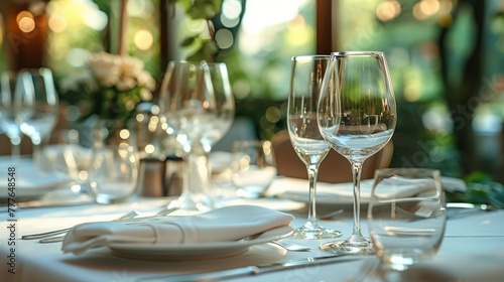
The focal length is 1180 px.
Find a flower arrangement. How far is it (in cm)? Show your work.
Position in the image: (110, 86)
Endpoints: (63, 92), (154, 81)
Apparent size = √((154 − 63)² + (92 − 81)²) = 92 px
Real size ≈ 17.0 cm
Depth = focal length × real size / apparent size = 1180 × 17.0 / 92 = 218.0 cm
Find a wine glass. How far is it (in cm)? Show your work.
Position in the image: (356, 122)
Endpoints: (352, 251), (360, 51)
Apparent size = √((360 − 352)² + (251 − 51)²) = 200 px
Real size ≈ 22.4 cm
Depth = focal length × real size / apparent size = 1180 × 22.4 / 200 = 132.2 cm
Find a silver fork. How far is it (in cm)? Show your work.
Position in the image: (126, 217)
Endpoints: (23, 239), (176, 206)
Apparent size = √((176 − 23)² + (239 − 206)²) = 157 px
Real size ≈ 18.8 cm
Depth = focal length × real size / apparent size = 1180 × 18.8 / 157 = 141.3 cm
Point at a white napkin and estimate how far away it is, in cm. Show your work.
Position in the image: (178, 228)
Endpoints: (64, 242), (293, 218)
Apparent size = √((293 − 64)² + (242 − 218)²) = 230 px
Real size ≈ 25.3 cm
Depth = focal length × real size / apparent size = 1180 × 25.3 / 230 = 129.8 cm
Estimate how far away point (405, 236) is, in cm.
115.2
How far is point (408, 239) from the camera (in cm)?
115.5
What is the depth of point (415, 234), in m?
1.15
